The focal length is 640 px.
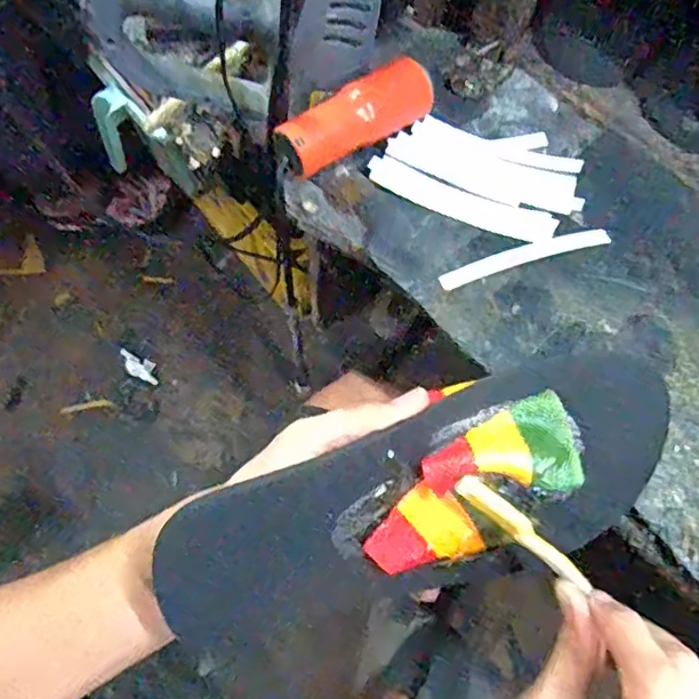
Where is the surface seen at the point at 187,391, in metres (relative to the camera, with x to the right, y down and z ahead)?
(-0.255, 0.066, 1.004)

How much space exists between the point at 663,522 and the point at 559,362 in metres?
0.118

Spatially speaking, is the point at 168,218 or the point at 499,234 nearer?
the point at 499,234

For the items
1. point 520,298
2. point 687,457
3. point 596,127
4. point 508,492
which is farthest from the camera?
point 596,127

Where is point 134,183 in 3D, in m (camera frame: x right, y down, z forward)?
(-0.245, -0.189, 0.724)

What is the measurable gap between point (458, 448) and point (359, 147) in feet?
0.854

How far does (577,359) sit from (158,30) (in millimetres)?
392

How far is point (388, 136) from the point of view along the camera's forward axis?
1.602 ft

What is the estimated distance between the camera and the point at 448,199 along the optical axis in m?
0.486

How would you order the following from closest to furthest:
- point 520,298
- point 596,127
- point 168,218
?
point 520,298
point 596,127
point 168,218

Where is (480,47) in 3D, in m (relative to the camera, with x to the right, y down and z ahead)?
(0.112, -0.258, 0.545)

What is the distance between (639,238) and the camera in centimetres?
47.8

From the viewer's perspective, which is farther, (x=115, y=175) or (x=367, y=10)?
(x=115, y=175)

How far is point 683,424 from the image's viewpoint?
0.418m

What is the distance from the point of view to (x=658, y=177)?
19.53 inches

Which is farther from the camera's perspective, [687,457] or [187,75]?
[187,75]

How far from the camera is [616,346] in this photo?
1.439ft

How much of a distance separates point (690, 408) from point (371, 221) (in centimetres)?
25.5

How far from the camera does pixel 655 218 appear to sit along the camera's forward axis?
1.588 feet

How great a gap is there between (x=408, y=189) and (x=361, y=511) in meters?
0.261

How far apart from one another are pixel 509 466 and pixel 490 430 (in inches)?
0.82

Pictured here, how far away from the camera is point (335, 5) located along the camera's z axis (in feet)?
1.464

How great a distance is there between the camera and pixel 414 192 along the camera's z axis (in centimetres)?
48.2
